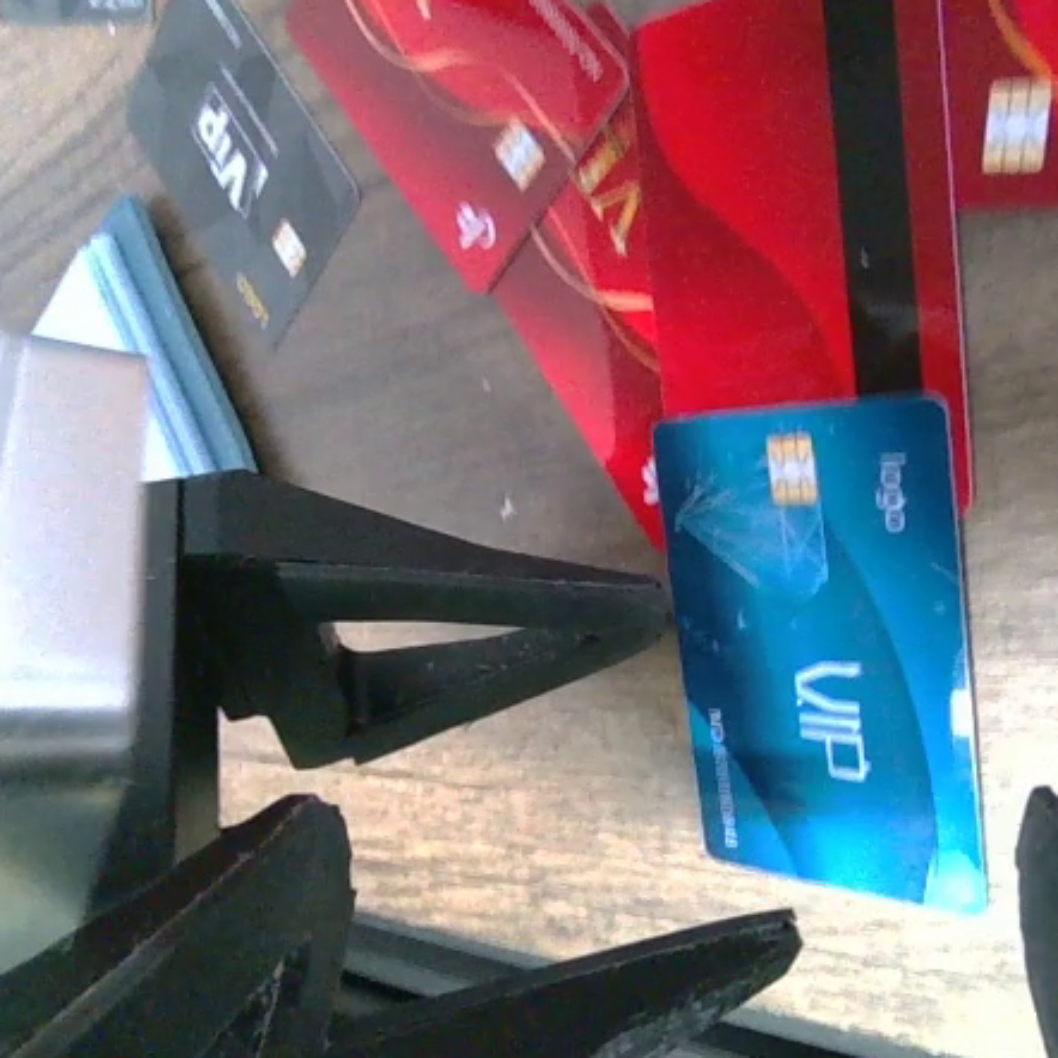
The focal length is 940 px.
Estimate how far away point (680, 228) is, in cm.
16.1
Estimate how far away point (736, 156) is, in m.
0.153
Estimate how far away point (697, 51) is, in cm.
15.4
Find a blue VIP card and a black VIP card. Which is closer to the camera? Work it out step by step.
Blue VIP card: pixel (812, 525), depth ≈ 15.5 cm
Black VIP card: pixel (250, 168), depth ≈ 22.4 cm
Compare the depths: 15.5 < 22.4
Closer: blue VIP card
